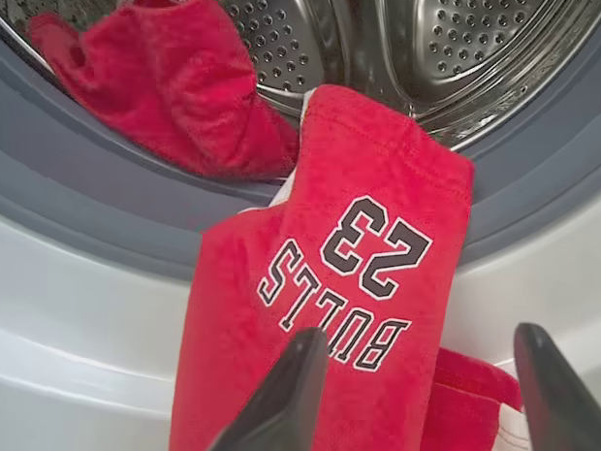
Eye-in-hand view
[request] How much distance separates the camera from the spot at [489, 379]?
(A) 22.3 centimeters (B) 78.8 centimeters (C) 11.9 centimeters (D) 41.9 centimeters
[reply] (A) 22.3 centimeters
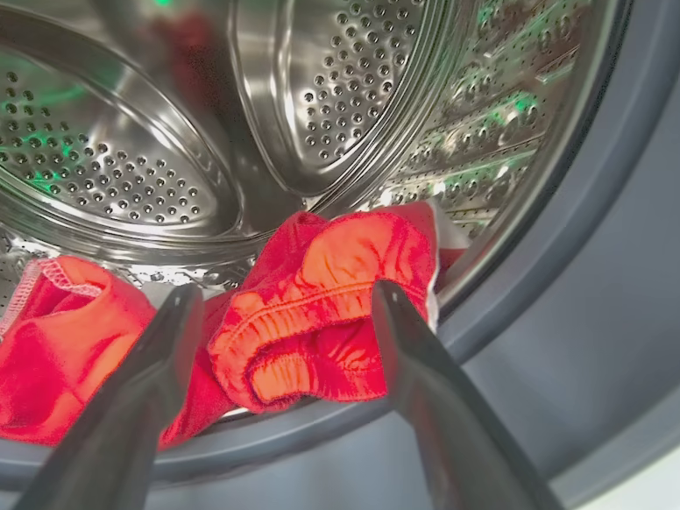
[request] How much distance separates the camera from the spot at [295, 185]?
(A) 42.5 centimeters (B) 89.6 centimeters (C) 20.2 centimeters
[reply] (A) 42.5 centimeters
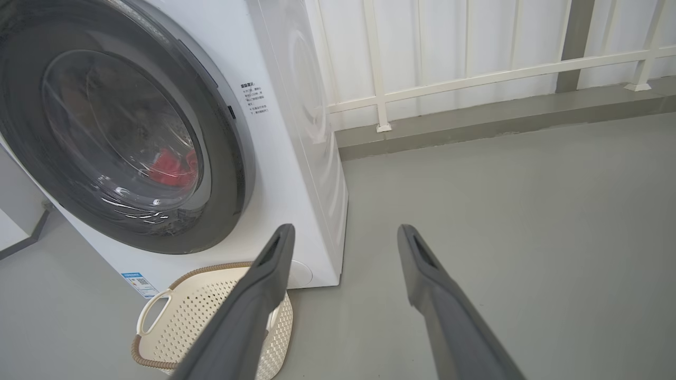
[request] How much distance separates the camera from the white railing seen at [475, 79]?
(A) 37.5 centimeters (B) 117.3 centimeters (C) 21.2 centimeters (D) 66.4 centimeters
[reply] (B) 117.3 centimeters
